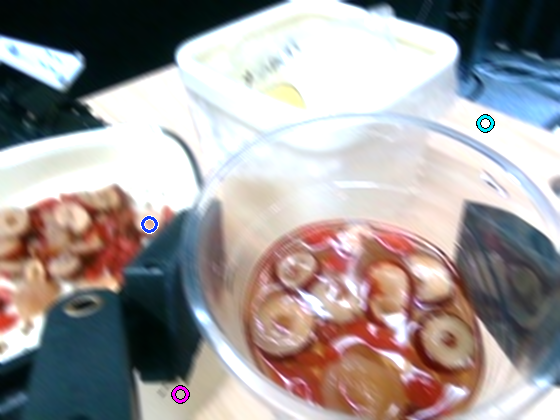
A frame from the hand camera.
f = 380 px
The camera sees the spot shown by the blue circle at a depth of 0.210 m.
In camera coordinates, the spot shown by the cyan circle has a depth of 0.444 m.
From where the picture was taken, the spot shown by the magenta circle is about 0.227 m away.
